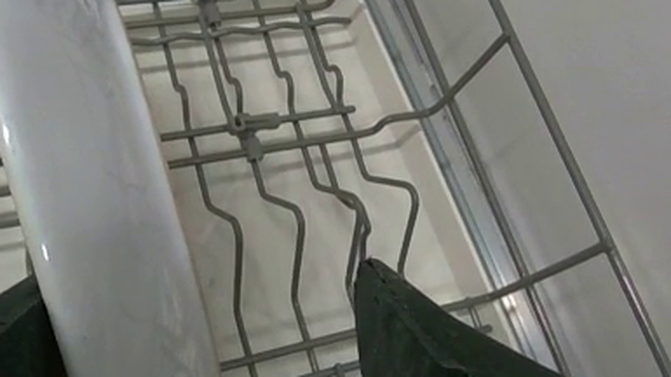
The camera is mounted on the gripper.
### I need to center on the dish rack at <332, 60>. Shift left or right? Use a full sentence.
The dish rack at <332, 60> lies to the gripper's right.

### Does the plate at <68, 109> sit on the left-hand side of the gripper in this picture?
yes

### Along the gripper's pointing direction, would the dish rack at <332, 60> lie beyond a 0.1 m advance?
yes

